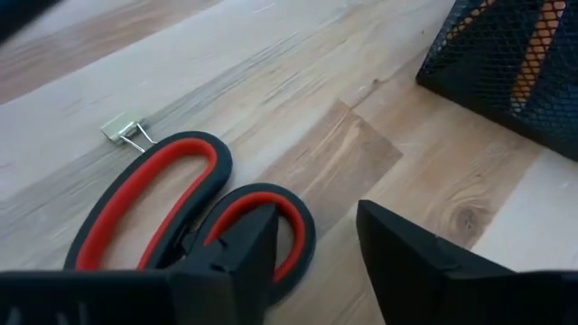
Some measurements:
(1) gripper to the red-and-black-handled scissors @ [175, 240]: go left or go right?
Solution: Left
